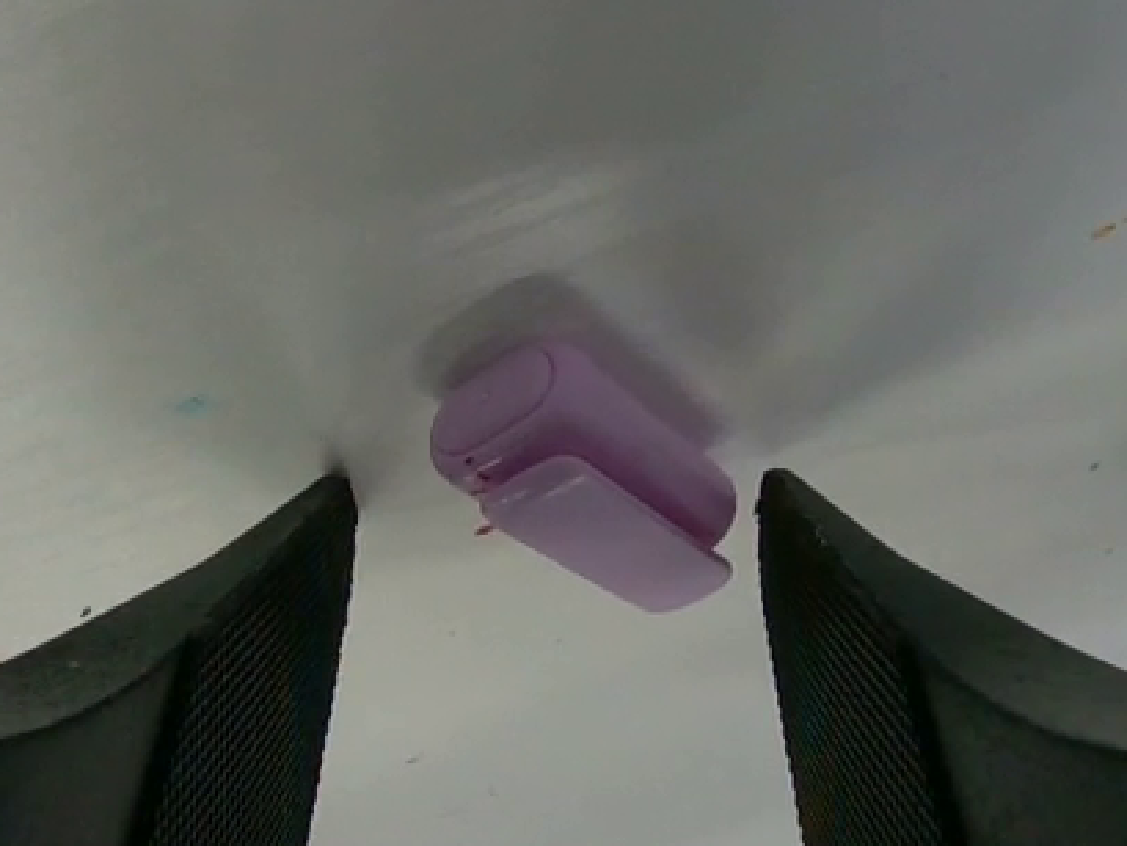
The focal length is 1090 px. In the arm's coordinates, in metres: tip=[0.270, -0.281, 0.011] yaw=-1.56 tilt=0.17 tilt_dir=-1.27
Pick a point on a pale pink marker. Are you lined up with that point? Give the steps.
Pale pink marker: pixel (563, 456)
Spot straight below the gripper: (546, 492)
Gap right in the picture ≈ 0.000 m
Gap up in the picture ≈ 0.023 m
Picture right, in the arm's axes = (cos(yaw), sin(yaw)) = (cos(-1.56), sin(-1.56)) = (0.011, -1.000)
Picture up, in the arm's axes = (-sin(yaw), cos(yaw)) = (1.000, 0.011)
Move = gap right × picture right + gap up × picture up = 0.000 × (0.011, -1.000) + 0.023 × (1.000, 0.011) = (0.023, 0.000) m
Goal = tip + move = (0.270, -0.281) + (0.023, 0.000) = (0.293, -0.281) m
Length of the move = √(0.023² + 0.000²) = 0.023 m
Lined up (within 0.02 m)? 0.023 ≥ 0.02, so no
